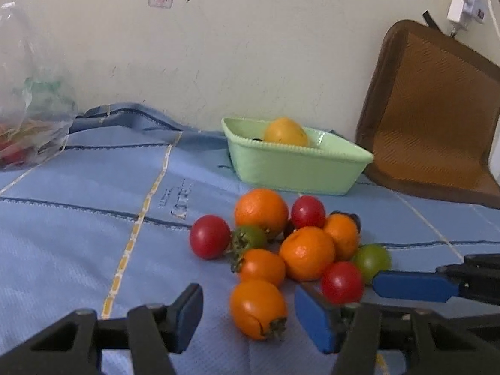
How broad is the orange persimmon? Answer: 30 mm or so.
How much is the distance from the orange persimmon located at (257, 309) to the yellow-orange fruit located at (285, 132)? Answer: About 301 mm, straight-line.
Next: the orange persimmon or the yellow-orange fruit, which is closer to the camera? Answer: The orange persimmon, I think.
